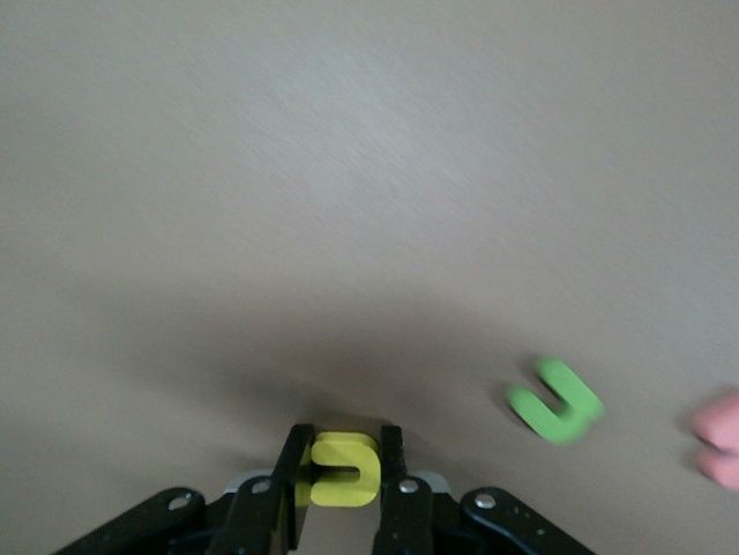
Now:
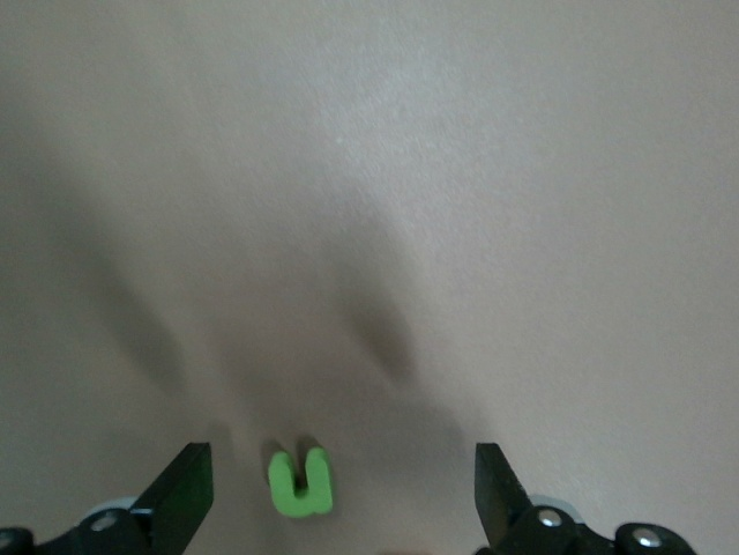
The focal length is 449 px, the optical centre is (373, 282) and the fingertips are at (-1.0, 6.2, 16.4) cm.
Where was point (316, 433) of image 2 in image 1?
[532, 345]
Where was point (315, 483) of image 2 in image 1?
[572, 392]
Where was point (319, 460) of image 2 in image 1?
[560, 370]
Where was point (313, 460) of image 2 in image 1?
[554, 375]
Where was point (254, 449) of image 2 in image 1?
[483, 401]
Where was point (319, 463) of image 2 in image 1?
[562, 373]
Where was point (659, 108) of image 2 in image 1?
out of view
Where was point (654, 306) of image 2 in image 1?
out of view
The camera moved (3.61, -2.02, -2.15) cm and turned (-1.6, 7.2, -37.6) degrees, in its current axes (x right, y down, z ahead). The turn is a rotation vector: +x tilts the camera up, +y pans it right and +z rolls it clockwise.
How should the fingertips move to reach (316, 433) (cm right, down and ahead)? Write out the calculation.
Same point in image 1: (532, 345)
Lens distortion: small
Corrected for the turn = (532, 345) rotated by (1.6, -7.2, 37.6) degrees = (410, 395)
Parallax in x = 410 - 316 = 94 px
Pixels from centre = 410 - 373 = 37 px
Depth = (focal length * move right - pixels from centre * move ahead) / parallax = (449 * 3.61 - 37 * (-2.15)) / 94 = (1620.89 - (-79.55)) / 94 = 1700.44 / 94 = 18.1 cm
Right of the camera = (x - centre x) * depth / focal length = (316 - 373) * 18.1 / 449 = -2.3 cm
Down from the camera = (y - centre y) * depth / focal length = (433 - 282) * 18.1 / 449 = 6.1 cm
From the fingertips = (right, down, depth) - fingertips = (-2.3, 6.1, 18.1) - (-1.0, 6.2, 16.4) = (-1.3, -0.1, 1.7) cm
Would closing now pinch that exact spot? no
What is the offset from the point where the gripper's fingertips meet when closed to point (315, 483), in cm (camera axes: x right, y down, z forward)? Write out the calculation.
Same point in image 1: (572, 392)
Lens distortion: small
Corrected for the turn = (572, 392) rotated by (1.6, -7.2, 37.6) degrees = (412, 453)
Parallax in x = 412 - 315 = 97 px
Pixels from centre = 412 - 373 = 39 px
Depth = (focal length * move right - pixels from centre * move ahead) / parallax = (449 * 3.61 - 39 * (-2.15)) / 97 = (1620.89 - (-83.85)) / 97 = 1704.74 / 97 = 17.6 cm
Right of the camera = (x - centre x) * depth / focal length = (315 - 373) * 17.6 / 449 = -2.3 cm
Down from the camera = (y - centre y) * depth / focal length = (483 - 282) * 17.6 / 449 = 7.9 cm
From the fingertips = (right, down, depth) - fingertips = (-2.3, 7.9, 17.6) - (-1.0, 6.2, 16.4) = (-1.3, 1.7, 1.2) cm
Would closing now pinch that exact spot? maybe
